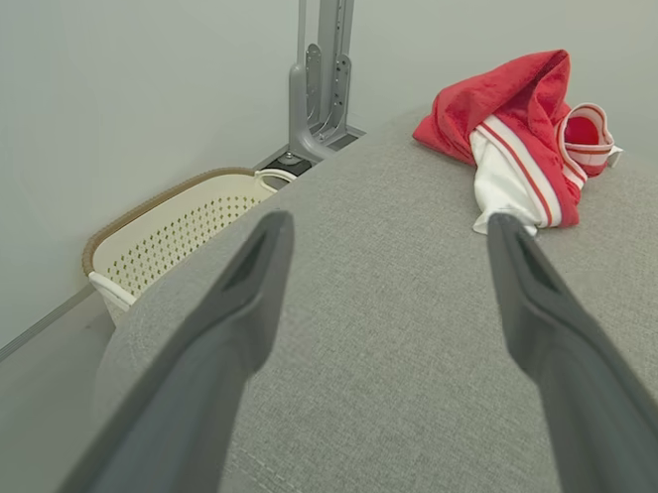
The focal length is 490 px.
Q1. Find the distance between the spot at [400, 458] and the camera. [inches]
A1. Approx. 9.5in.

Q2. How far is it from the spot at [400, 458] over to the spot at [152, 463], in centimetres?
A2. Approx. 20.0cm.

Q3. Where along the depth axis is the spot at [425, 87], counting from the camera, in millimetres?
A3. Approx. 869mm.

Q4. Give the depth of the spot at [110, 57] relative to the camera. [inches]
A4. Approx. 21.2in.

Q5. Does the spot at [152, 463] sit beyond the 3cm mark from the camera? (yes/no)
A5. Yes.

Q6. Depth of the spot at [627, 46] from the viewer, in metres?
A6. Approx. 0.650m.

